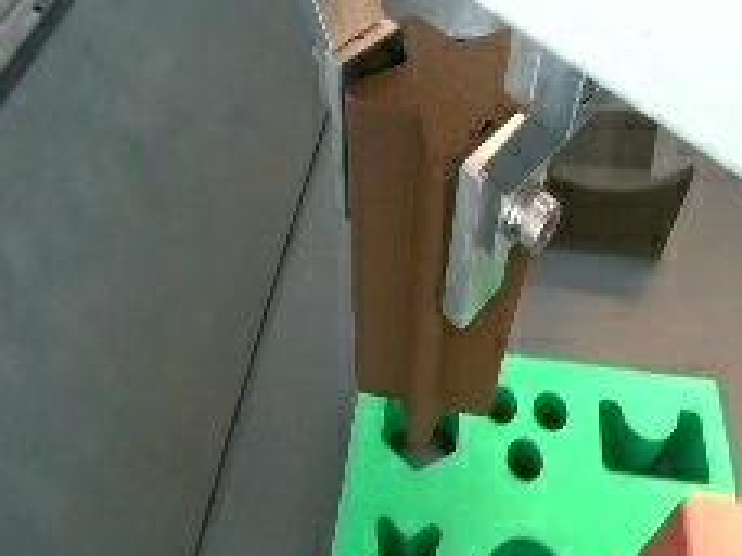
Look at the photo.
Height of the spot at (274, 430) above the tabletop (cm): 0.0
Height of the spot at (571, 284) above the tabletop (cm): 0.0
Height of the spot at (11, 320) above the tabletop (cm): 12.1
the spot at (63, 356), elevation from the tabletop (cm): 9.7
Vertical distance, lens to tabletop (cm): 34.3
